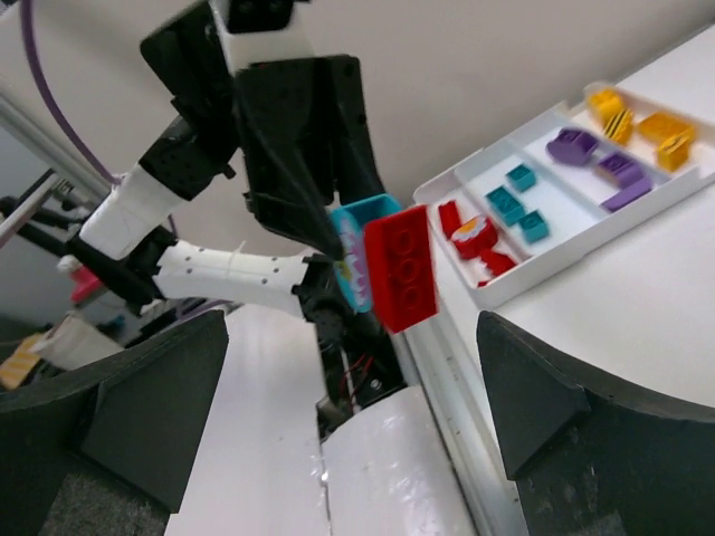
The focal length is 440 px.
the red brick grasp width (millimeters) ... 34
the red brick depth from viewpoint (millimeters) ... 220
the red brick at pixel (x=401, y=268) ↔ the tray at pixel (x=537, y=268) distance (millimeters) ... 347
the tray depth from viewpoint (millimeters) ... 515
